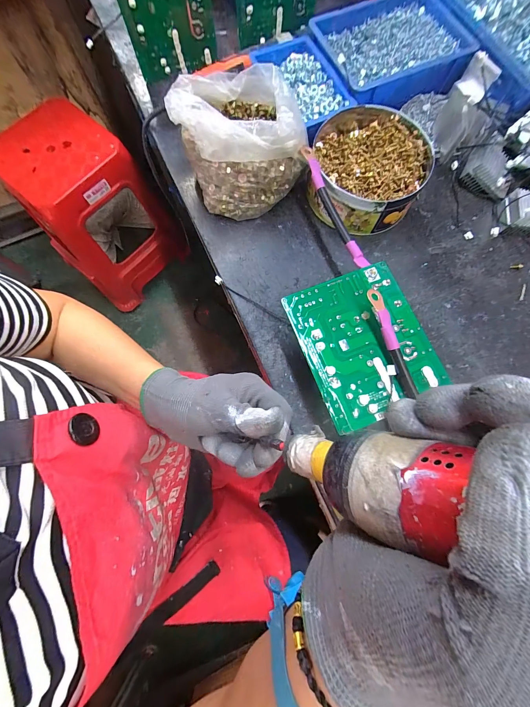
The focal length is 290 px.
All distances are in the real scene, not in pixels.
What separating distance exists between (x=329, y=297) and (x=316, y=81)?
13.29 inches

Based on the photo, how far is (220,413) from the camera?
21.7cm

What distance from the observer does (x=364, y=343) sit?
294mm

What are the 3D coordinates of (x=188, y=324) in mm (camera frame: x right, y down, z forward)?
(-320, -120, 1208)

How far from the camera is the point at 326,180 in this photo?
359 millimetres

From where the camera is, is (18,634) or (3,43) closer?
(18,634)

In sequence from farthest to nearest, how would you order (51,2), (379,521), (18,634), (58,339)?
1. (51,2)
2. (58,339)
3. (18,634)
4. (379,521)

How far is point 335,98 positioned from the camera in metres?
0.392

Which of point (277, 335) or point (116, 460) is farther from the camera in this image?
point (277, 335)

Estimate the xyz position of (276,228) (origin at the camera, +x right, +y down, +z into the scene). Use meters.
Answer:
(0.016, -0.175, 0.407)

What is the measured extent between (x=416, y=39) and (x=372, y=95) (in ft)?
0.481

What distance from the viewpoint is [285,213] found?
0.415m

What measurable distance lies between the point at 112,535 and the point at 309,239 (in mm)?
388

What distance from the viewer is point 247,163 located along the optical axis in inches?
13.62

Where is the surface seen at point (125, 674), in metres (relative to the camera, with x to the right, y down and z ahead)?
(-0.178, 0.409, 0.370)

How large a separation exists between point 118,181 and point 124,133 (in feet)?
1.242

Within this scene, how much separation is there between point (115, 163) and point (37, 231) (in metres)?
0.703

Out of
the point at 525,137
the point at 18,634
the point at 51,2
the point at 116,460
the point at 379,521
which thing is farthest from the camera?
the point at 51,2

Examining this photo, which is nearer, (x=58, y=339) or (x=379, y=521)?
(x=379, y=521)

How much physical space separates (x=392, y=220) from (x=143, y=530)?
1.446ft

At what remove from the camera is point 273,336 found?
1.204 feet

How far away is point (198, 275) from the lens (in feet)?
3.961

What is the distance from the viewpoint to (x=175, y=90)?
13.88 inches
